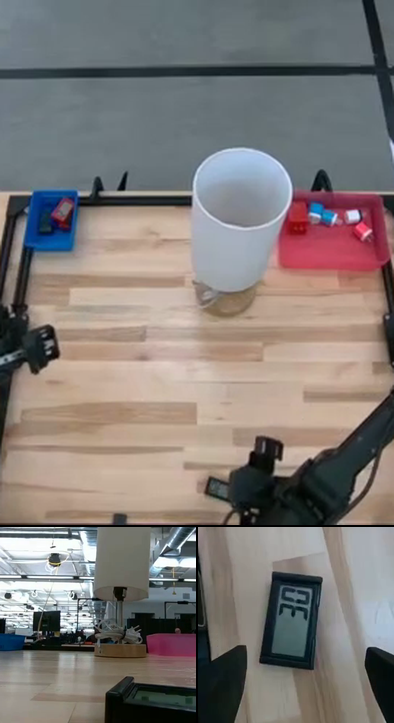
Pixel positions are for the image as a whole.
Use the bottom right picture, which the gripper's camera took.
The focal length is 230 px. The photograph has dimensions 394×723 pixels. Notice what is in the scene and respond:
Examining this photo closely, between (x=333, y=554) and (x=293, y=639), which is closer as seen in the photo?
(x=293, y=639)

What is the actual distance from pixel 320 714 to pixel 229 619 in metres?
0.09

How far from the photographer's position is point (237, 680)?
0.09 meters

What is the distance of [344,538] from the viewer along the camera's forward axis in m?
0.18

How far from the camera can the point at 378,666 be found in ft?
0.31

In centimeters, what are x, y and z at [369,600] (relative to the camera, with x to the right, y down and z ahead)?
(5.4, -1.8, 17.1)

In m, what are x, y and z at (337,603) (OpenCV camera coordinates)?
(0.030, -0.016, 0.171)

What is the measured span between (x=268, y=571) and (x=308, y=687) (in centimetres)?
9.0

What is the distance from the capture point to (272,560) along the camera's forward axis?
0.578 feet

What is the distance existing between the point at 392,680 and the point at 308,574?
109mm

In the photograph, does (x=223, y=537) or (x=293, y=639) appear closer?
(x=293, y=639)

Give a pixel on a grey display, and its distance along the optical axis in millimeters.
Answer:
(292, 620), 159 millimeters

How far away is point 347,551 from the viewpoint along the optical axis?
17.8 cm

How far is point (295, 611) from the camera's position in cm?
16.0

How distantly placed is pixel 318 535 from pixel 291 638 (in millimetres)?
86

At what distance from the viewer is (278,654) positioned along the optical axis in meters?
0.15

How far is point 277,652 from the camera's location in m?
0.16
